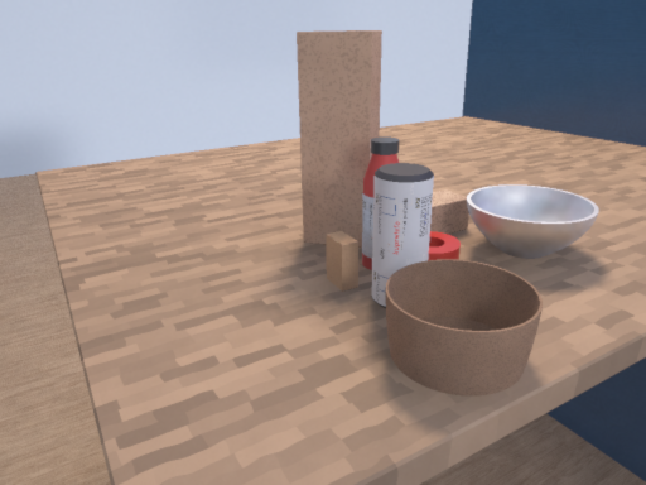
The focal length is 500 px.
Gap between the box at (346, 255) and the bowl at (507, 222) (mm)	155
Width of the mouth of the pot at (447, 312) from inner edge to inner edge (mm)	115
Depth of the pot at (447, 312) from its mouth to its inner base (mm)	55
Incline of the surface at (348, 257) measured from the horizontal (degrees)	90
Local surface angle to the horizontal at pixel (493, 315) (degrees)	82
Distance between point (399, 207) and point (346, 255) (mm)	92
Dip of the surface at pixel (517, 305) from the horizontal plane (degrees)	86
